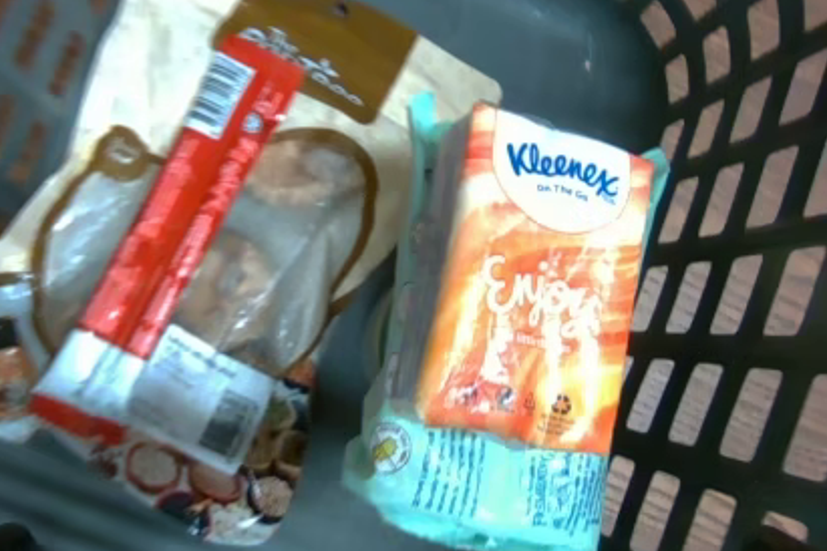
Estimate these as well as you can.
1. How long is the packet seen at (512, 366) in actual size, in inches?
Around 2.8 inches.
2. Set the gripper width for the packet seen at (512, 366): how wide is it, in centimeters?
Around 5.1 centimeters.
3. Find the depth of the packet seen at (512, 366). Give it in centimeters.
Around 15.1 centimeters.
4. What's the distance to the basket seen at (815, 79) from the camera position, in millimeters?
Around 200 millimeters.
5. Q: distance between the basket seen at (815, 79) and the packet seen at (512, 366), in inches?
Around 5.7 inches.
